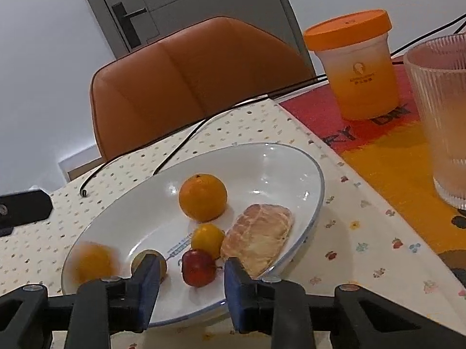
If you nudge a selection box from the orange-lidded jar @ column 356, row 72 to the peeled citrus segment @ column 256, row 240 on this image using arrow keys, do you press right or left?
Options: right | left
left
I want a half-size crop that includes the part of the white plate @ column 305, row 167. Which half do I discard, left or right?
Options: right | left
left
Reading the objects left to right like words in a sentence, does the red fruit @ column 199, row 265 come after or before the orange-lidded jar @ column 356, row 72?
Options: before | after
before
